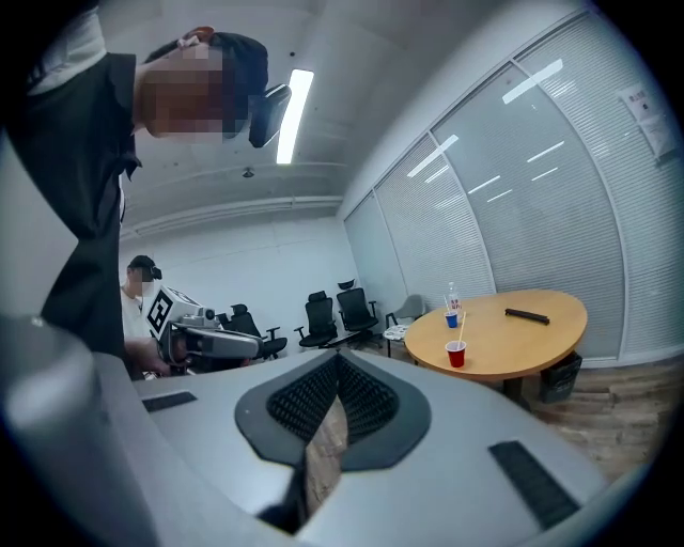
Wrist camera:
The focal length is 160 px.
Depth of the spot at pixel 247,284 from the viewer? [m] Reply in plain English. It's about 2.62 m away.
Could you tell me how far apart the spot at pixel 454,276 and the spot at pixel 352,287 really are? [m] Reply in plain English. The distance is about 2.07 m.
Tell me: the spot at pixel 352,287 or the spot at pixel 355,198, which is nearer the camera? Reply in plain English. Pretty sure it's the spot at pixel 355,198.
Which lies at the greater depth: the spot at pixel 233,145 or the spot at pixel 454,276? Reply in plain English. That would be the spot at pixel 233,145.
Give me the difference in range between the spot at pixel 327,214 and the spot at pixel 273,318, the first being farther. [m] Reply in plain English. The spot at pixel 327,214 is farther by 0.71 m.
